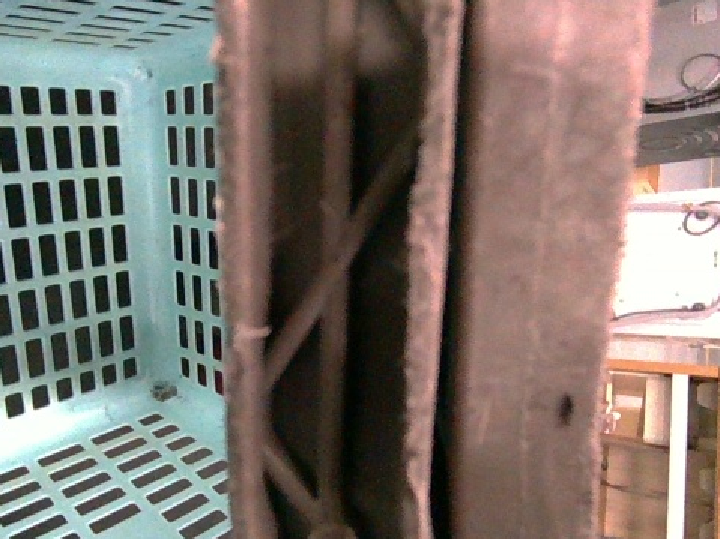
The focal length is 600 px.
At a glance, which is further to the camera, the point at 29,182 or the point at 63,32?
the point at 29,182

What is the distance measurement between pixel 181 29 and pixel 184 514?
0.696 ft

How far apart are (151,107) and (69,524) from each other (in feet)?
0.692

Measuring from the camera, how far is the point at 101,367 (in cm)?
33.9

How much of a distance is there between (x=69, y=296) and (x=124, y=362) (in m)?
0.055

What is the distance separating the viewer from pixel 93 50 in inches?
10.53

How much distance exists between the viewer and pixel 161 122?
31.6 centimetres

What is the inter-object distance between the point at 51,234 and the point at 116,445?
11.8 cm

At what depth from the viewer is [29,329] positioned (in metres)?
0.302

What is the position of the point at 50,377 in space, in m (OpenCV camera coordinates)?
(-0.171, 0.060, 0.317)

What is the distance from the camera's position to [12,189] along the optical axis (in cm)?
28.3

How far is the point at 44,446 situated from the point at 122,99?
192mm

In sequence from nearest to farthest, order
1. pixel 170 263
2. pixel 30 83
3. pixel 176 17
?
pixel 176 17, pixel 30 83, pixel 170 263

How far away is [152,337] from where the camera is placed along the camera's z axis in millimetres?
352

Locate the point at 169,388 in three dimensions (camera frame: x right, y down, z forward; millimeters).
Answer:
(-115, 72, 353)

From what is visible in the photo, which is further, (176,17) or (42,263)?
(42,263)

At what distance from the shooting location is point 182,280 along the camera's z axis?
12.96 inches

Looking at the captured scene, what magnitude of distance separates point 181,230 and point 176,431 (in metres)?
0.112

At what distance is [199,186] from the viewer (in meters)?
0.307

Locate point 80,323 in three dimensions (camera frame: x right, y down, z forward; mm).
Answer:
(-156, 30, 324)

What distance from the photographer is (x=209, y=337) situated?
12.68 inches

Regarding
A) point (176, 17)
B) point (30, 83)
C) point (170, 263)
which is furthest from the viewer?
point (170, 263)

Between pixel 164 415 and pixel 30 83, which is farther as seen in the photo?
pixel 164 415
